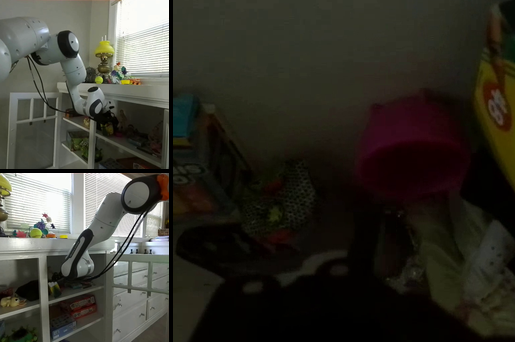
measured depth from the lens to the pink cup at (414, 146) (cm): 24.3
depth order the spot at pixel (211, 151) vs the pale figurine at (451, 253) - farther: pale figurine at (451, 253)
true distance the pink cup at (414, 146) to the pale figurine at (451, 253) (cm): 8.3
